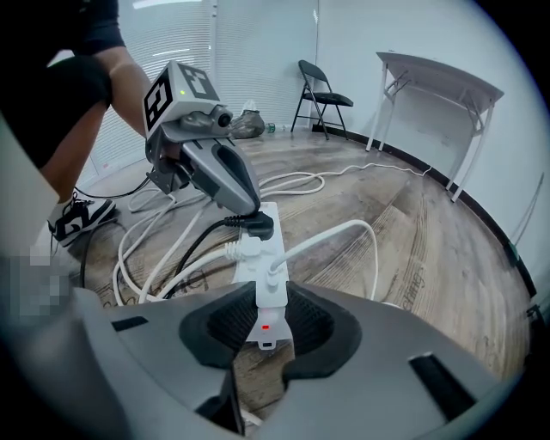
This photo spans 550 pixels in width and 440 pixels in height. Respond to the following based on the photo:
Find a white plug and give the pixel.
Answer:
(233,250)

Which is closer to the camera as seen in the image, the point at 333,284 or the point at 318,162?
the point at 333,284

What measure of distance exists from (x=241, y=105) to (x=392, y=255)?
142.6 cm

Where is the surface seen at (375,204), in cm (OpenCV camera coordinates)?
(28.4, -3.7, 30.4)

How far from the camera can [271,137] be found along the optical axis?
0.941m

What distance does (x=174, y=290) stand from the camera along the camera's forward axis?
14.1 centimetres

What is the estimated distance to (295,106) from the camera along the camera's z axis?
1185 millimetres

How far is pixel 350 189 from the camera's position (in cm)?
35.1

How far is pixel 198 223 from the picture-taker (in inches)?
9.38

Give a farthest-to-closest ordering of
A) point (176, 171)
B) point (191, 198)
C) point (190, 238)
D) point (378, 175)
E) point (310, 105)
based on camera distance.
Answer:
1. point (310, 105)
2. point (378, 175)
3. point (191, 198)
4. point (190, 238)
5. point (176, 171)

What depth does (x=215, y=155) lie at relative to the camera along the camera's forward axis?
0.134 meters

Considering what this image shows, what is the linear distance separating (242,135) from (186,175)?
88.9cm

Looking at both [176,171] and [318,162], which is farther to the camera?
[318,162]

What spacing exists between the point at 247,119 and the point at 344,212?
96.8 centimetres

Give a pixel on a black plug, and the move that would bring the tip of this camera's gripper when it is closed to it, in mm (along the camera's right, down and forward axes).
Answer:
(250, 225), offset (-21, -43, 50)

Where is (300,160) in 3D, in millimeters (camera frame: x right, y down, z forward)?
(115, -244, 518)

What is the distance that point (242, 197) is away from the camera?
0.140 meters

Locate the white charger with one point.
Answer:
(264, 300)

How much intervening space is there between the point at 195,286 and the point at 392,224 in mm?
411

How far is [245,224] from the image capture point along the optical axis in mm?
157
